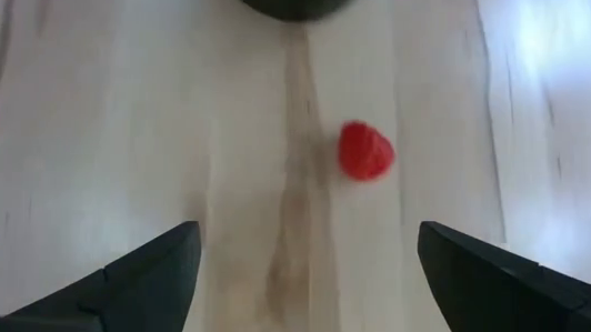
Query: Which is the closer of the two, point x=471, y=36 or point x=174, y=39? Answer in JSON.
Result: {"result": "point x=174, y=39"}
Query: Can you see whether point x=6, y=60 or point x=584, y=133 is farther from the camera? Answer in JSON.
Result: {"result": "point x=584, y=133"}
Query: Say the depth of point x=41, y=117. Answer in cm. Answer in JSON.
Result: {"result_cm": 14.6}
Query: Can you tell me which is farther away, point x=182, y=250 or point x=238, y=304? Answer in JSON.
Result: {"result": "point x=238, y=304"}
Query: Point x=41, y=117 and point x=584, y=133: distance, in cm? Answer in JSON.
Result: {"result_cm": 27.5}
